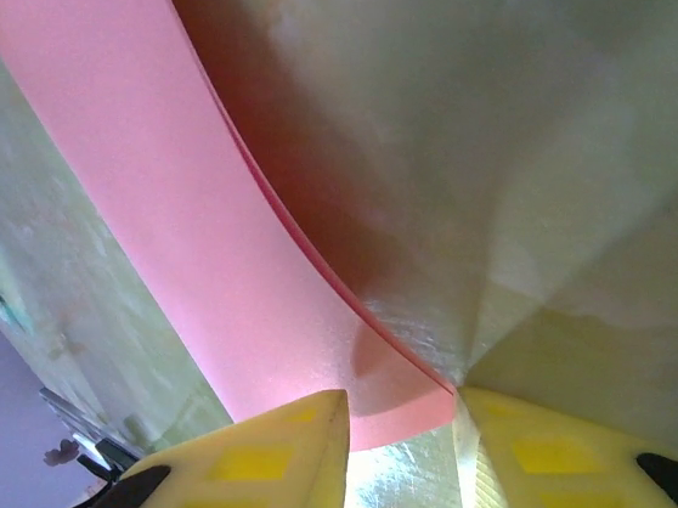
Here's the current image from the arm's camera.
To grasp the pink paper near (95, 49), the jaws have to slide left.
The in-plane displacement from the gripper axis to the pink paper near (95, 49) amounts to 2.6 inches left and 2.5 inches up.
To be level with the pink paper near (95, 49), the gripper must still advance 1.5 inches.
